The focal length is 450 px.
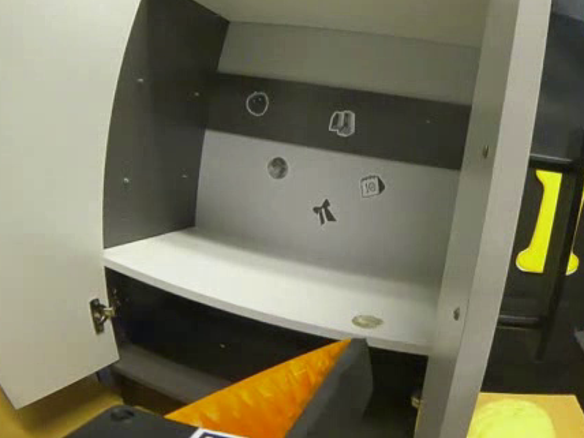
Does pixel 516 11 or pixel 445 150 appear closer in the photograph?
pixel 516 11

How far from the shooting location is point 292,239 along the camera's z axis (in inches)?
32.51

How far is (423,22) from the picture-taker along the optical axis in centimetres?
54.9

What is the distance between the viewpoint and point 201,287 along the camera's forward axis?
581 mm

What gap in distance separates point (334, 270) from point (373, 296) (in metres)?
0.12

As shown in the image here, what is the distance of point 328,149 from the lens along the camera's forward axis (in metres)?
0.77

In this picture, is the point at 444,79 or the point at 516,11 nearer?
the point at 516,11

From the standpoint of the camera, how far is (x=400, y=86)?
0.70m

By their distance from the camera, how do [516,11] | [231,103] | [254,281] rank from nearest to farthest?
[516,11]
[254,281]
[231,103]

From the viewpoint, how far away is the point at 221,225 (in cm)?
87.5

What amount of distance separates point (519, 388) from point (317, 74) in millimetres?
1066

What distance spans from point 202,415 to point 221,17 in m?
0.79

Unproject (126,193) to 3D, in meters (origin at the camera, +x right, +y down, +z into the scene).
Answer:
(-0.259, -0.032, 0.639)

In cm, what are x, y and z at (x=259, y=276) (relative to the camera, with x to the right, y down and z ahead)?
(-5.2, 9.8, 66.4)

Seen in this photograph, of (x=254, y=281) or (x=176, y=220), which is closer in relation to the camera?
(x=254, y=281)

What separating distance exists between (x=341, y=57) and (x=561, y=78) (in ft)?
1.84

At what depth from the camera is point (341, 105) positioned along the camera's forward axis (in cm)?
74.0

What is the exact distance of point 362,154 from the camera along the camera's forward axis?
2.449 ft

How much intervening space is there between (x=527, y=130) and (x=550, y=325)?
0.413ft

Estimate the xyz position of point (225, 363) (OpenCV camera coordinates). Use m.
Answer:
(-0.138, 0.290, 0.747)

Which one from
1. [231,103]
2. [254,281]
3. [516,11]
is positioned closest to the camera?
[516,11]

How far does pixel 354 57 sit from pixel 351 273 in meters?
0.42

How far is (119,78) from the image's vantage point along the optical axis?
54.0 cm
